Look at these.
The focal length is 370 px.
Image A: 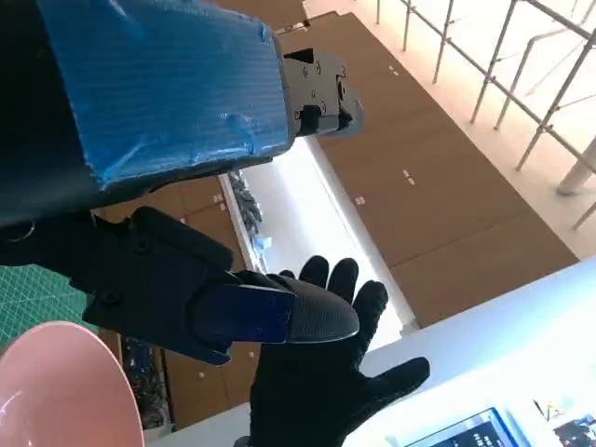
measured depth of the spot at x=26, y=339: 0.27 m
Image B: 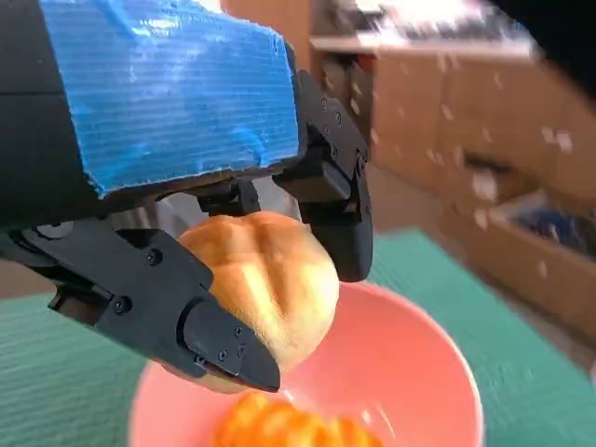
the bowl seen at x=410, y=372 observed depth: 0.26 m
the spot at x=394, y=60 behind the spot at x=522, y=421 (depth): 2.09 m
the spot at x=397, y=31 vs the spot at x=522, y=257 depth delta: 1.22 m
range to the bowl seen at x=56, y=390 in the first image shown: 0.30 m
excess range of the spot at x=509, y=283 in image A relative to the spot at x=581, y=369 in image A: 0.67 m
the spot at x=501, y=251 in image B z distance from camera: 1.48 m
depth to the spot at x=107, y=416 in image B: 0.30 m
